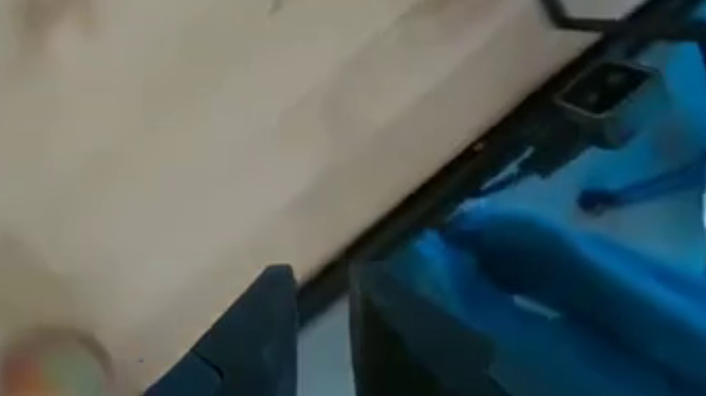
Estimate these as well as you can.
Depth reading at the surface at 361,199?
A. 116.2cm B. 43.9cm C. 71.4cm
B
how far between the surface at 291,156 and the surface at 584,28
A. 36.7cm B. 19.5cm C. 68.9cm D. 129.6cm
B
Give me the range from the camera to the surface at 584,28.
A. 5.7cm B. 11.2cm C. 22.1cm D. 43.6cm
D
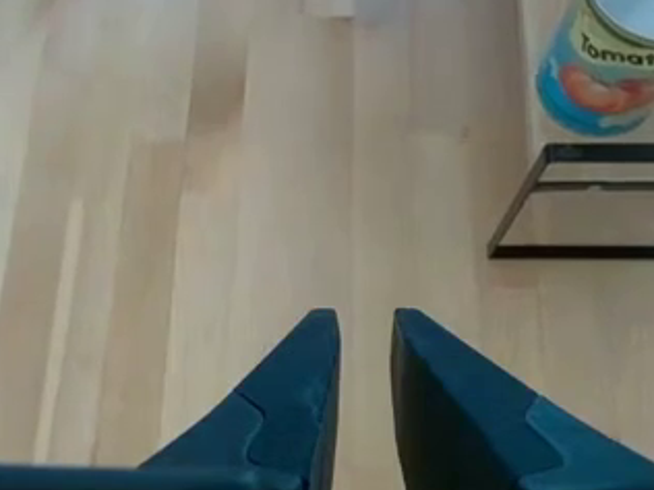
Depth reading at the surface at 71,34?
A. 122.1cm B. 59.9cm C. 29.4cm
B
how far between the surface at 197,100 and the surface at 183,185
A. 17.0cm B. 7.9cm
B
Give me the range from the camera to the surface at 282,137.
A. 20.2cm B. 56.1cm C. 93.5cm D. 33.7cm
B
